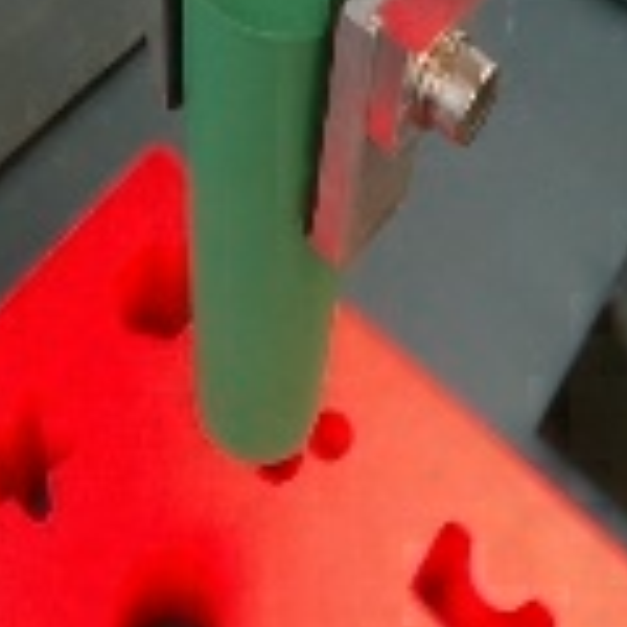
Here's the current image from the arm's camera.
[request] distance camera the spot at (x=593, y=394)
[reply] 332 millimeters
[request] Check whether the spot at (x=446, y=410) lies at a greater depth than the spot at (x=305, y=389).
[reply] yes
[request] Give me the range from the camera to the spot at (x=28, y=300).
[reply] 296 millimeters
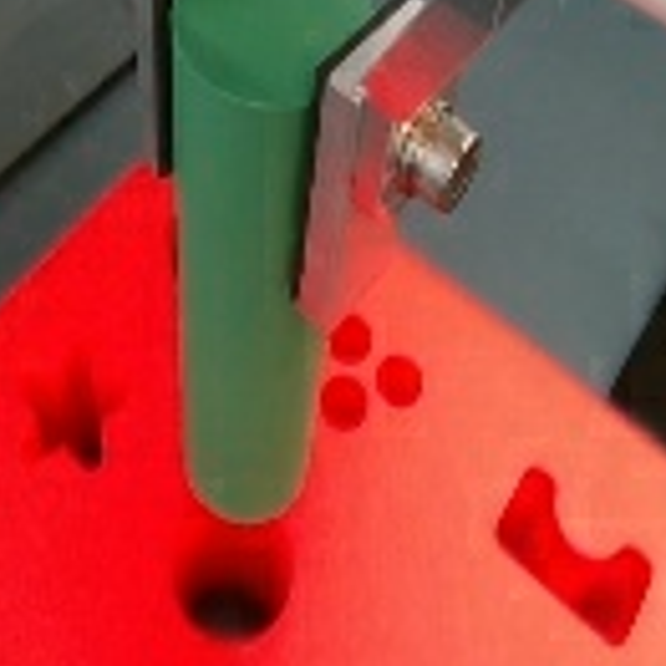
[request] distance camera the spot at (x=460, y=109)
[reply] 409 millimeters
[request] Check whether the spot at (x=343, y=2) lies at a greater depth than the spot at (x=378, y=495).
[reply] no
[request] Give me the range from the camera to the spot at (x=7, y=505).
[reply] 226 millimeters
